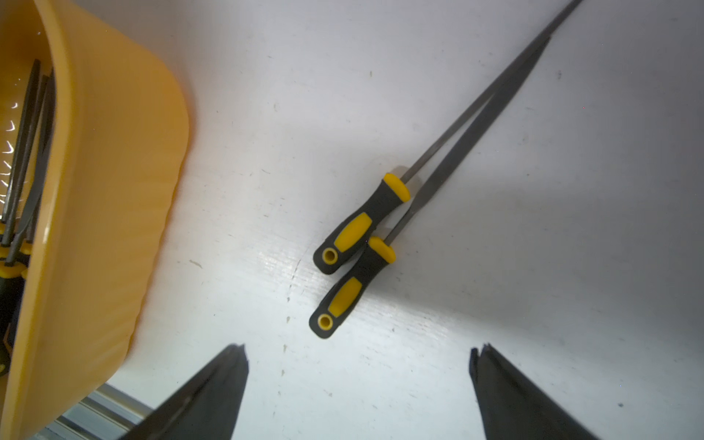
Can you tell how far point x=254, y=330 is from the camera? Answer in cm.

16.0 centimetres

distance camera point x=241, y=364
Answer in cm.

8.9 centimetres

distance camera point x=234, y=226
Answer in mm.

154 millimetres

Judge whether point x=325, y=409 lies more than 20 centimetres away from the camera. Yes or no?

no

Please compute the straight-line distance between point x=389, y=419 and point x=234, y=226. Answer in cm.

14.4 centimetres

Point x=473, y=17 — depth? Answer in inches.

4.6 inches

